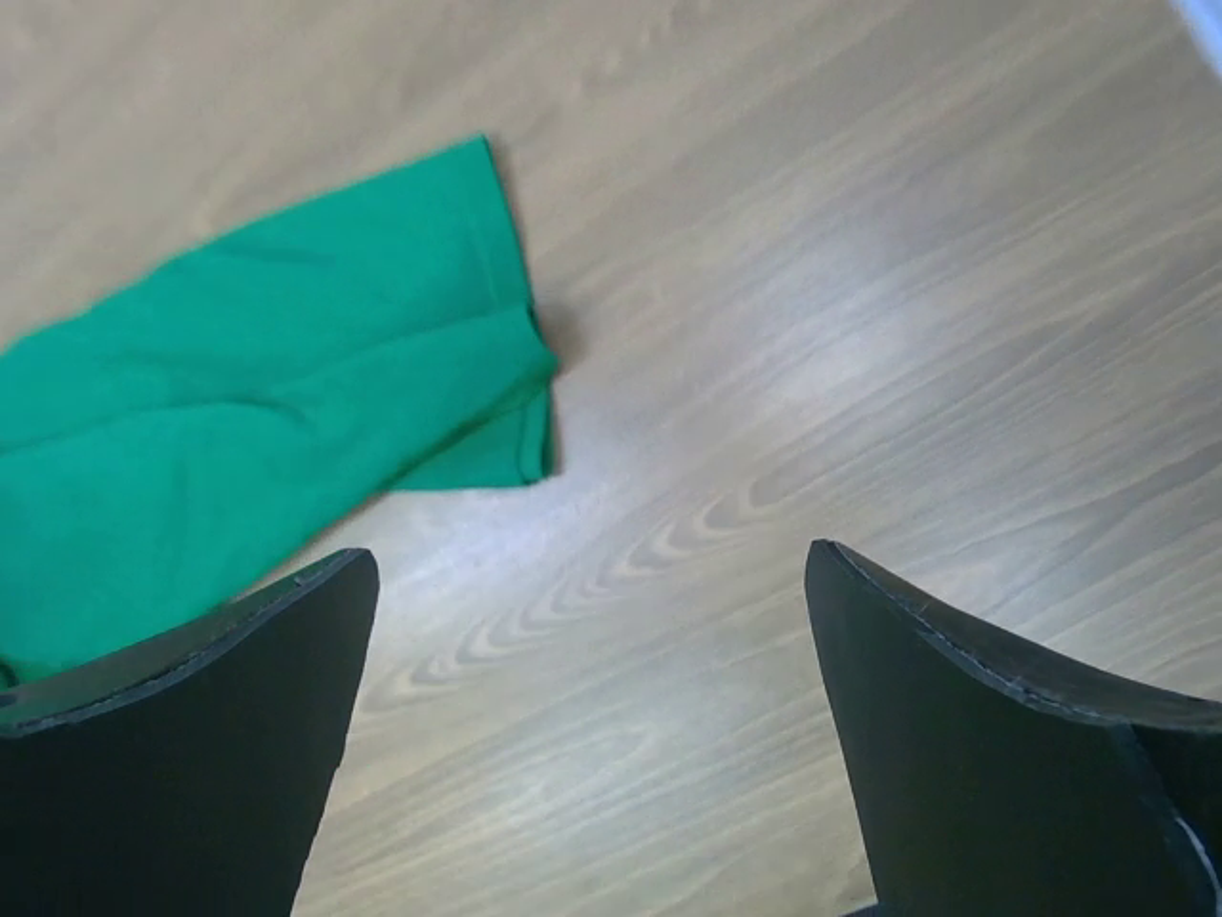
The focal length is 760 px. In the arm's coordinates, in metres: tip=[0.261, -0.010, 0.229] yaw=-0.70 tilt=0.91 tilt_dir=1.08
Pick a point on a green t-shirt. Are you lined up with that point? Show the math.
Green t-shirt: pixel (247, 423)
Where the gripper would land if it went straight down: (722, 507)
Offset right in the image ≈ -0.252 m
Offset up in the image ≈ 0.046 m
Image right, in the arm's axes = (cos(yaw), sin(yaw)) = (cos(-0.70), sin(-0.70)) = (0.765, -0.644)
Image up, in the arm's axes = (-sin(yaw), cos(yaw)) = (0.644, 0.765)
Move = offset right · image right + offset up · image up = -0.252 · (0.765, -0.644) + 0.046 · (0.644, 0.765) = (-0.163, 0.197) m
Goal = tip + move = (0.261, -0.010) + (-0.163, 0.197) = (0.098, 0.187) m
Length of the move = √((-0.163)² + 0.197²) = 0.256 m
Lined up (within 0.02 m)? 0.256 ≥ 0.02, so no
